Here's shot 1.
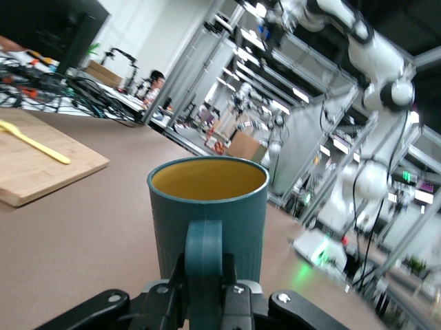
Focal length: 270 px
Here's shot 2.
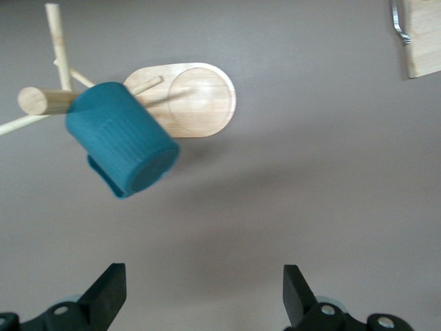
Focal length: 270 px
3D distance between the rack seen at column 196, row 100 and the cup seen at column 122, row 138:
269 mm
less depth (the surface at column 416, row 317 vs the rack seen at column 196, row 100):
the rack seen at column 196, row 100
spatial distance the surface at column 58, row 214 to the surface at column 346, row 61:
655 mm
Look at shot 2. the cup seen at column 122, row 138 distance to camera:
256 mm
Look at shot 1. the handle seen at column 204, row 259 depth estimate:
125 mm
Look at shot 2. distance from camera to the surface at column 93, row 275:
596 mm
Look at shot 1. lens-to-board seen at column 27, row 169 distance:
414 mm
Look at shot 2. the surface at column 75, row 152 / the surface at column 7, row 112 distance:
147 mm
